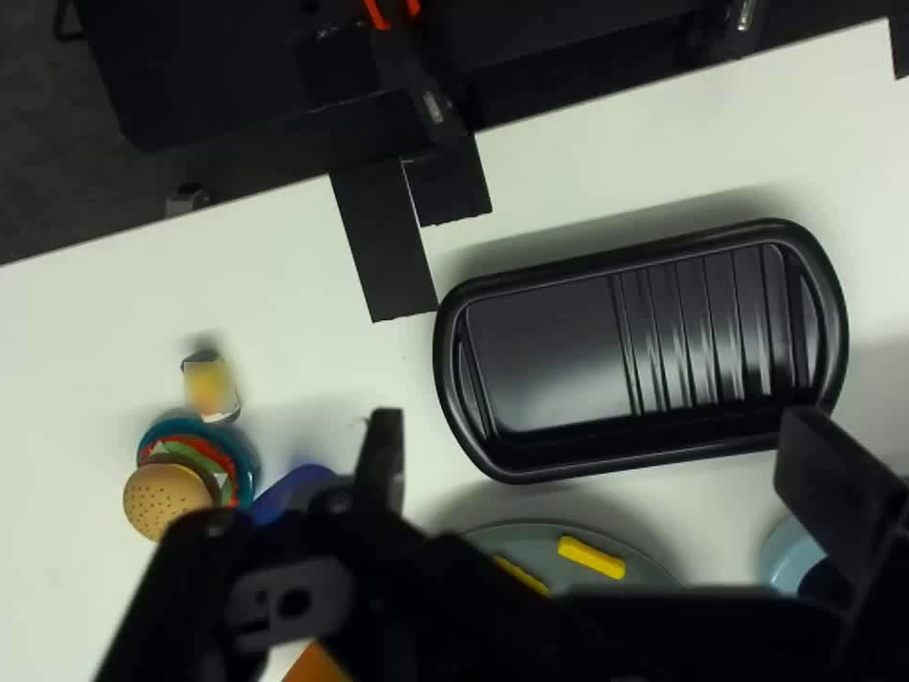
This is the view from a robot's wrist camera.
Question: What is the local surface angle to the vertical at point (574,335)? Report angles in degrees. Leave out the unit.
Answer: 88

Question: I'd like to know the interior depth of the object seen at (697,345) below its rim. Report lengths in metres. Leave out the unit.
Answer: 0.028

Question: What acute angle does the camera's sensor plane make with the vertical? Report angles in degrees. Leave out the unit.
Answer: 69

